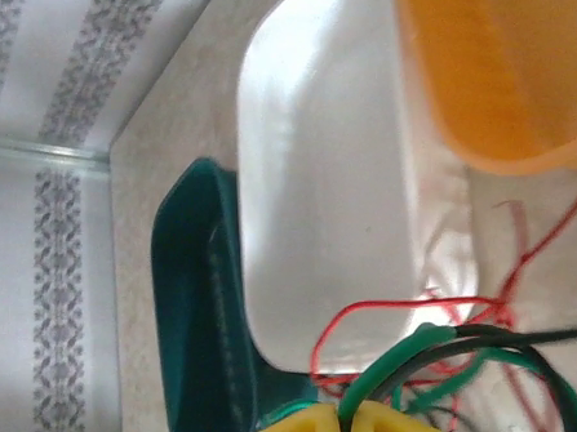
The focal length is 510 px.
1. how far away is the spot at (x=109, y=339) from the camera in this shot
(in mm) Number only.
870
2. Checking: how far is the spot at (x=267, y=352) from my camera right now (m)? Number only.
0.331
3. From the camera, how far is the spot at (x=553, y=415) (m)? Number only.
0.233
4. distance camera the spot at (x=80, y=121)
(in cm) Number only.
85.7
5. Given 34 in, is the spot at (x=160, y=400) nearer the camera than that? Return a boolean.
True
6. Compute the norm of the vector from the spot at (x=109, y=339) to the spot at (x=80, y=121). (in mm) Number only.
360
